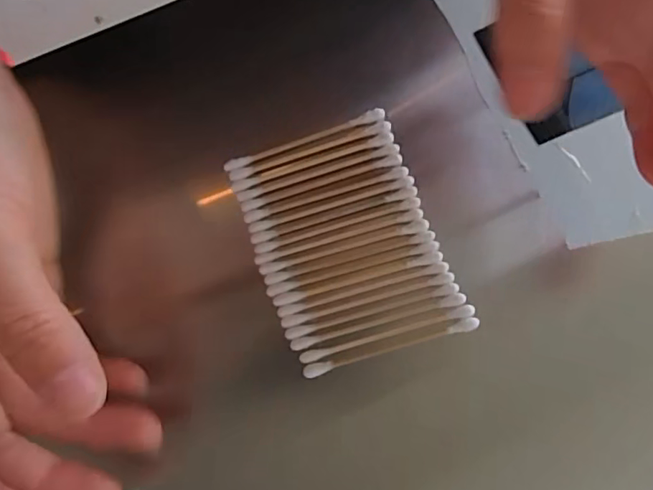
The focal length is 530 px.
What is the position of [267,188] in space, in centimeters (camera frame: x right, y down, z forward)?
(-2.5, -2.4, 22.6)

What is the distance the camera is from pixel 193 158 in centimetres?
38.2

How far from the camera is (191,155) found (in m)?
0.38

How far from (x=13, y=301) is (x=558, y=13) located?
0.16 meters

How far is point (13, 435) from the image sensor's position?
0.579ft

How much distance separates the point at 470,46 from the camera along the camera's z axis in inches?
9.46

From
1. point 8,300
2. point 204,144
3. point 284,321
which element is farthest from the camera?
point 204,144

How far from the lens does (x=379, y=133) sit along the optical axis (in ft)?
0.75

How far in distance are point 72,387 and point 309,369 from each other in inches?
3.50

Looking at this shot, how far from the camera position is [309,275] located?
0.22m

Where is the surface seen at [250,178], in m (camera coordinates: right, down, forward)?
(-0.032, -0.028, 0.226)

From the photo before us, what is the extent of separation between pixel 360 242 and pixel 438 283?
0.117 feet

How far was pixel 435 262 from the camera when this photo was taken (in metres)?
0.22

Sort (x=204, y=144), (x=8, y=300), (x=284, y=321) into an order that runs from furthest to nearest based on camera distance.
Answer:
(x=204, y=144) → (x=284, y=321) → (x=8, y=300)

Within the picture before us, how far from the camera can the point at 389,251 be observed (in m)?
0.22

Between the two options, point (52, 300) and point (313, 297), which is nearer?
point (52, 300)

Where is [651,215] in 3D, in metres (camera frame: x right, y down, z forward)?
(0.136, -0.012, 0.220)

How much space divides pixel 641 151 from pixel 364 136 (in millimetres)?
106

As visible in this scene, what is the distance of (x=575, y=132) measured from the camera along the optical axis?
0.23m

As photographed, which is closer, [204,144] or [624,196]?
[624,196]

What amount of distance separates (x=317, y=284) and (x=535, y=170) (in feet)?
0.35
